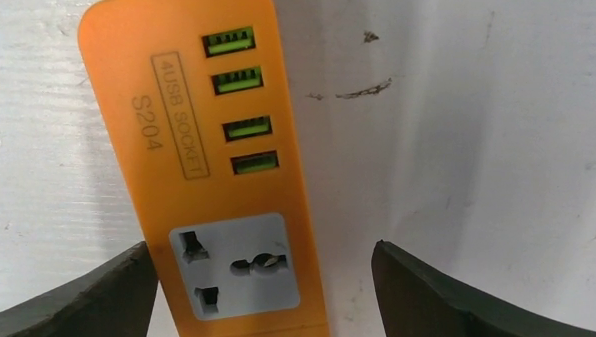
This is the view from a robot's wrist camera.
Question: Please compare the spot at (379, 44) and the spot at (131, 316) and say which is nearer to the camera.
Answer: The spot at (131, 316)

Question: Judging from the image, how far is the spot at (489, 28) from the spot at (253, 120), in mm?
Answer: Approximately 78 mm

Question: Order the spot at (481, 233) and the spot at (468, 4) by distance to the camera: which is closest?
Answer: The spot at (468, 4)

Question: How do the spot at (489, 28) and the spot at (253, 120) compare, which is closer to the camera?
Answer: The spot at (253, 120)

